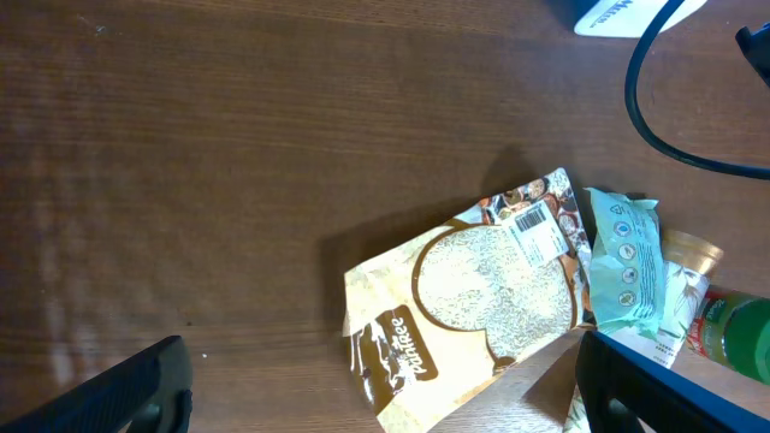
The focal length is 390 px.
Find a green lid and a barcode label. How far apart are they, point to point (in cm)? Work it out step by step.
Green lid: at (747, 332), depth: about 30.1 cm
Barcode label: at (533, 217), depth: about 33.2 cm
Gap across the image: about 18.0 cm
Depth gap = 33.2 - 30.1 = 3.1 cm
Straight-line distance = sqrt(gap across the image^2 + depth gap^2) = sqrt(18.0^2 + 3.1^2) = 18.3 cm
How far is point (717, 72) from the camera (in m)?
0.370
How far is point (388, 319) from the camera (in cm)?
30.9
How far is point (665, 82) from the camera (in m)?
0.362
